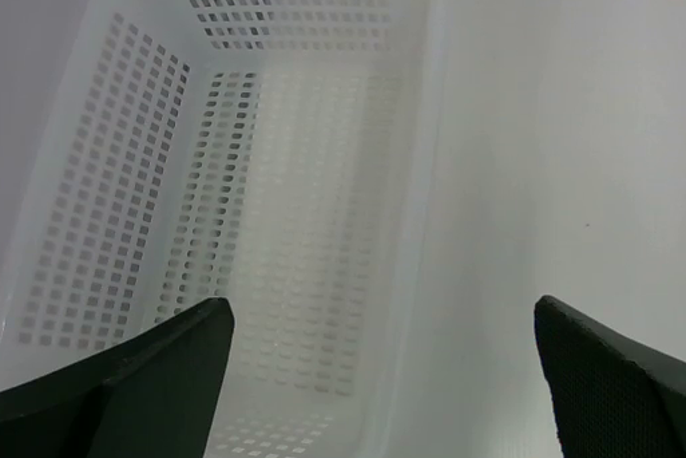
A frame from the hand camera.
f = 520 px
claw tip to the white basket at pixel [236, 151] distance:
33 centimeters.
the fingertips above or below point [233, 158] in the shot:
Below.
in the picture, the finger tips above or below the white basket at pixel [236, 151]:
Below.
